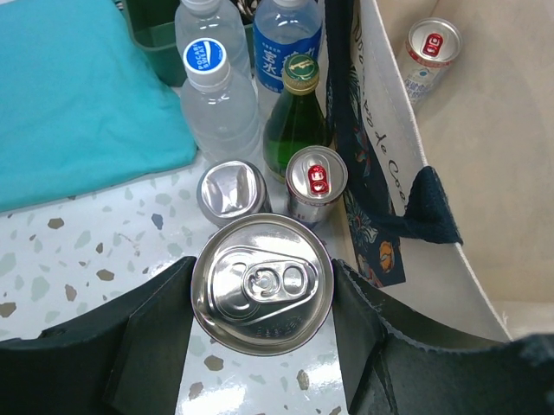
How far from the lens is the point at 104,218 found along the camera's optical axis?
1.332 ft

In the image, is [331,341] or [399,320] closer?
[399,320]

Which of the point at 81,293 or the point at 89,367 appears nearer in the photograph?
the point at 89,367

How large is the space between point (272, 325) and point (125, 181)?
1.149 feet

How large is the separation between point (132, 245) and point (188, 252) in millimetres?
68

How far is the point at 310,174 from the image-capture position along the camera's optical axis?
282mm

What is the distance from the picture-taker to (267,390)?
360mm

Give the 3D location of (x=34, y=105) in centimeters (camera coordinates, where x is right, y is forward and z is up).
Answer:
(-30.8, 41.4, 13.1)

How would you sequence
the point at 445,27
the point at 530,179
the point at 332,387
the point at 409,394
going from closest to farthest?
the point at 409,394
the point at 530,179
the point at 445,27
the point at 332,387

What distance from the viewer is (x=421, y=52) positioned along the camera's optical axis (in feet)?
1.038

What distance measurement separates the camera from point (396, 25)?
0.335 metres

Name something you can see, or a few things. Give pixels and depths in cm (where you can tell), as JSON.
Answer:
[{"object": "red-tabbed can", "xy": [316, 180], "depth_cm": 28.1}, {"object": "silver pull-tab can", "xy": [261, 294], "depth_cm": 12.8}, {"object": "short silver can", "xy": [231, 192], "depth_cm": 26.0}, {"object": "teal cloth", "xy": [78, 95], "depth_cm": 41.9}, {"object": "green glass bottle", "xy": [299, 117]}]

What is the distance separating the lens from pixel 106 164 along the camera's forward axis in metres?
0.397

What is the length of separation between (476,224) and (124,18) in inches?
19.65

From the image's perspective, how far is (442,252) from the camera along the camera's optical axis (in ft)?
0.554

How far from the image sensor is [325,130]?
32.6 cm

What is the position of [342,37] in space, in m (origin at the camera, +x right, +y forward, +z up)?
(0.046, 0.257, 0.133)

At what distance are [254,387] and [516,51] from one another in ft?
1.331
